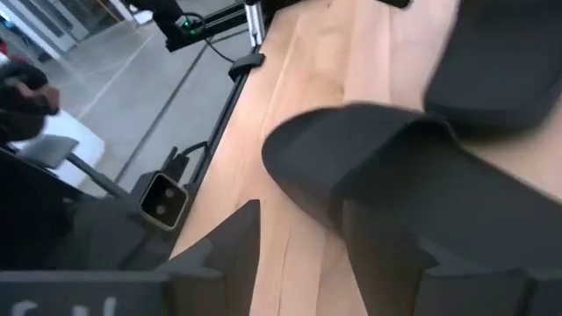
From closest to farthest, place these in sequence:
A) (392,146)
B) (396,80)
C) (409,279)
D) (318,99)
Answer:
(409,279) < (392,146) < (396,80) < (318,99)

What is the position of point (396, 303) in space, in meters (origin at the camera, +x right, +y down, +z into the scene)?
(0.029, 0.035, 0.070)

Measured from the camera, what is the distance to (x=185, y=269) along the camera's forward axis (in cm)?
5.7

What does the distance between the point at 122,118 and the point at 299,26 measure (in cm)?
255.6

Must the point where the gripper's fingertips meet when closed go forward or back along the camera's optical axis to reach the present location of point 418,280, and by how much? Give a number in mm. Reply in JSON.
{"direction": "back", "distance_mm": 49}

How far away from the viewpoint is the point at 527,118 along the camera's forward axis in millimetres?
169

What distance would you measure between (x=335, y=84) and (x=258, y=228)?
26.5 cm

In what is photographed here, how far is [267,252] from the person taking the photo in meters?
0.23

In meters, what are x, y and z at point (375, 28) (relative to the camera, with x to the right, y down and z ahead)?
(0.123, -0.168, 0.363)

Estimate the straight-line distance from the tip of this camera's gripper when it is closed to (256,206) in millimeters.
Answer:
22

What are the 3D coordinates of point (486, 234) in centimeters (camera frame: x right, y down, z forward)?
(10.2, 3.7, 13.8)

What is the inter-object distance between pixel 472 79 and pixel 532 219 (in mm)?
111

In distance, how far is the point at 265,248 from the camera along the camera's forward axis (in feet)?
0.75

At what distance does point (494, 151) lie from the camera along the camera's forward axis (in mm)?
194

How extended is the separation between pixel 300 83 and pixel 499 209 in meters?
0.26

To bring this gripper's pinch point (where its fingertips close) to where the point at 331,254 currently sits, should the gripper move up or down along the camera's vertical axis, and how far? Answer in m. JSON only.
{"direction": "down", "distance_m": 0.049}

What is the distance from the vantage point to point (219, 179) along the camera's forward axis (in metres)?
0.31

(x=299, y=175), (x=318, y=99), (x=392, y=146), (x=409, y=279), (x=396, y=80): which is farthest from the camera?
(x=318, y=99)

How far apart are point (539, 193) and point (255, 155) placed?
0.23 m

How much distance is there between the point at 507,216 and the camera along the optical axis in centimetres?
14.0

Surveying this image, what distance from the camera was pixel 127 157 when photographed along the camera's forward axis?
82.22 inches

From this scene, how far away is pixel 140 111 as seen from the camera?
8.162 ft

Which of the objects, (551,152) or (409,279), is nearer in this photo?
(409,279)

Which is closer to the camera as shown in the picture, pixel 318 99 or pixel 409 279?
pixel 409 279

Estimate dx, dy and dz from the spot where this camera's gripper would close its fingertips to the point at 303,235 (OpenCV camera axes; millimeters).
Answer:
(8, 40, 111)

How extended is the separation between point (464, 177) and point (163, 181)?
0.811 feet
